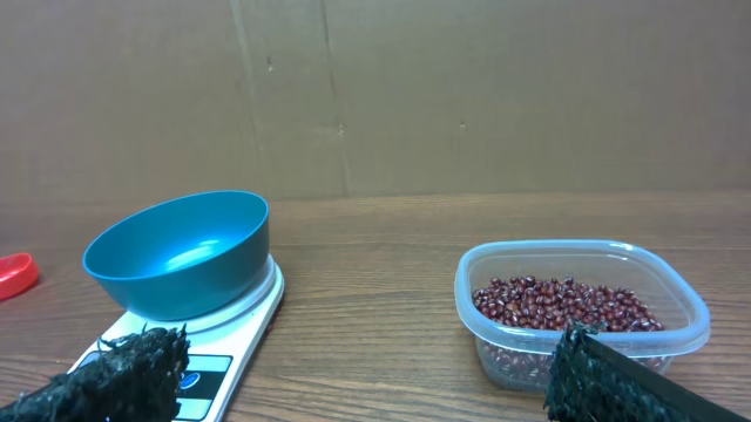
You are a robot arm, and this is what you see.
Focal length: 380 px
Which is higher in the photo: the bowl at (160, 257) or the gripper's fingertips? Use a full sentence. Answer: In the photo, the bowl at (160, 257) appears higher than the gripper's fingertips.
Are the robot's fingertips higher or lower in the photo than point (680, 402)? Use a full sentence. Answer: The robot's fingertips are higher in the photo.
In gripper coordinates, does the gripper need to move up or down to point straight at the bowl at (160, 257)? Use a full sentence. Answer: In the gripper's own frame, pointing straight at the bowl at (160, 257) requires the gripper to move down.
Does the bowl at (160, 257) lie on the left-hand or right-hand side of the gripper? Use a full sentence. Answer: The bowl at (160, 257) lies to the gripper's left.
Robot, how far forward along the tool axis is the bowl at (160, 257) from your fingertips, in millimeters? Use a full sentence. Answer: The axial distance from the jaws to the bowl at (160, 257) is 285 mm.
